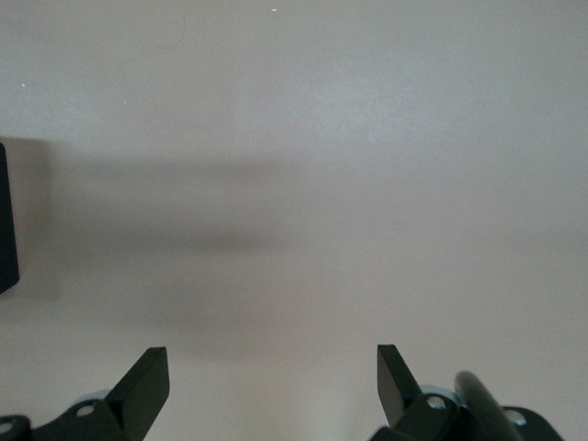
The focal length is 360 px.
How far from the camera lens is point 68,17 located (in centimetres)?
47.9

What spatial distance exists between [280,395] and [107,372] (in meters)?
0.301

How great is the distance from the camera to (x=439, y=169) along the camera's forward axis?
0.518m

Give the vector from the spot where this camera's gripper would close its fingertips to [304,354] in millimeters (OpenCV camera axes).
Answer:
(24, 161, 427)

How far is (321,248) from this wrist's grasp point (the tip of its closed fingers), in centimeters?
38.7

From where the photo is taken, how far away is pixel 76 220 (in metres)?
0.544

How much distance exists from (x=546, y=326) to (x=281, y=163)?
501mm

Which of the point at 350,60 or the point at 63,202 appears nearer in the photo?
the point at 350,60

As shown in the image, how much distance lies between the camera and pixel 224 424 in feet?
2.052

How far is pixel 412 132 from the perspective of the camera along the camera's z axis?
1.662ft

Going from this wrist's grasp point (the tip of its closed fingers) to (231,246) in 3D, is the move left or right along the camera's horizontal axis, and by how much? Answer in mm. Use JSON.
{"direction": "left", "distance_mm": 90}

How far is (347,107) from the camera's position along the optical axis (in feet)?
1.640

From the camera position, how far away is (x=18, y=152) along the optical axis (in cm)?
52.1

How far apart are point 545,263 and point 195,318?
561mm

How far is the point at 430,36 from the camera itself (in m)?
0.477

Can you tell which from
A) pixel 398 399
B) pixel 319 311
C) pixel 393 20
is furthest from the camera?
pixel 319 311

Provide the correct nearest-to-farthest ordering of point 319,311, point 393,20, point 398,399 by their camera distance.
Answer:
point 398,399 → point 393,20 → point 319,311

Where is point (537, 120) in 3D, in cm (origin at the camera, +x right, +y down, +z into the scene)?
(34.3, -14.4, 50.0)

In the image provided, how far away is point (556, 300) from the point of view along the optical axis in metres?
0.562

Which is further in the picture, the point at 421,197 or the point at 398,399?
the point at 421,197

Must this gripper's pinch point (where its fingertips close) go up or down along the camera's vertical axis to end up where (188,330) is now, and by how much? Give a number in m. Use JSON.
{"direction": "down", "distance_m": 0.119}

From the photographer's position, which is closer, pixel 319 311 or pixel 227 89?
pixel 227 89

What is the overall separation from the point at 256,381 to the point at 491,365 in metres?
0.395

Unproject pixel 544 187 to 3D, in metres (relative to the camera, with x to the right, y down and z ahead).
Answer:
(0.367, -0.050, 0.521)

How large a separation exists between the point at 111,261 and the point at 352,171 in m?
0.400

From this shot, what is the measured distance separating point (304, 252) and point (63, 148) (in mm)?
389

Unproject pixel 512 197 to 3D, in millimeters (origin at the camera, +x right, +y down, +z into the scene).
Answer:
(321, -37, 525)
